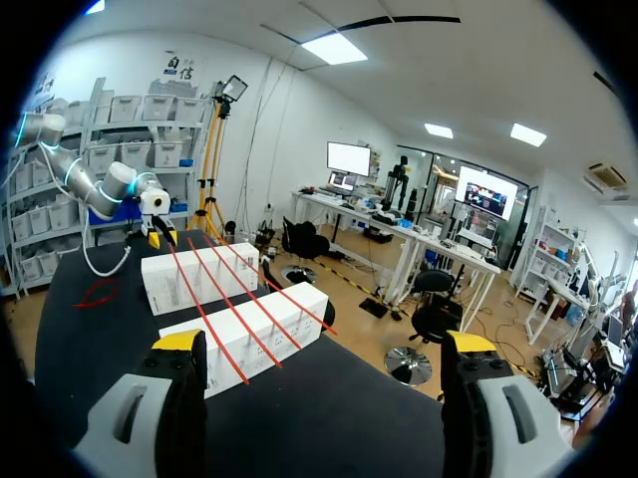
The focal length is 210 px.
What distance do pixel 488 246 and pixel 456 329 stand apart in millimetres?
949

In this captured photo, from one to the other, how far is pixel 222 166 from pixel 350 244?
2.278 m

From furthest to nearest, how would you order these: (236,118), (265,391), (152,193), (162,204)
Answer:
(236,118), (162,204), (152,193), (265,391)

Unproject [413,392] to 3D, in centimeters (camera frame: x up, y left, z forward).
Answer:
(-27.2, -16.2, 28.7)

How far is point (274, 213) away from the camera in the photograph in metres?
3.176

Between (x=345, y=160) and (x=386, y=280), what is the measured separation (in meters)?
1.485

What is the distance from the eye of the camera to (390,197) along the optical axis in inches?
149.68

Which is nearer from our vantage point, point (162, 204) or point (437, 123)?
point (162, 204)

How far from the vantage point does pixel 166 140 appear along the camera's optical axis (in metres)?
1.212

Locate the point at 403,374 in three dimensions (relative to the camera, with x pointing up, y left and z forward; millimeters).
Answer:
(-877, -528, 1137)

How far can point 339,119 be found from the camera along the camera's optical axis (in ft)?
11.194

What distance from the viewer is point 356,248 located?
10.882 ft

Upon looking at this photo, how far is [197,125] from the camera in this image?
4.634 ft

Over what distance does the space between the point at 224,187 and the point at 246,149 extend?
0.570m

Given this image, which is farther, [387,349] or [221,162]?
[221,162]

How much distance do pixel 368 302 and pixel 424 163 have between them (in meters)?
4.548

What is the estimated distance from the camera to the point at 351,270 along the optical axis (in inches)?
99.33

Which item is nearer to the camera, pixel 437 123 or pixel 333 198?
pixel 333 198

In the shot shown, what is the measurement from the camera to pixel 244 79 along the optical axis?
6.268 ft

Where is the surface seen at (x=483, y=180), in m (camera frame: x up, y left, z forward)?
(0.579, -1.462, 1.451)

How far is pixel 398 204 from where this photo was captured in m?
4.203

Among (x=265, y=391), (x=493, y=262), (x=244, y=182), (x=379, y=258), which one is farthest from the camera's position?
(x=379, y=258)

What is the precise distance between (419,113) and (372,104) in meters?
0.927
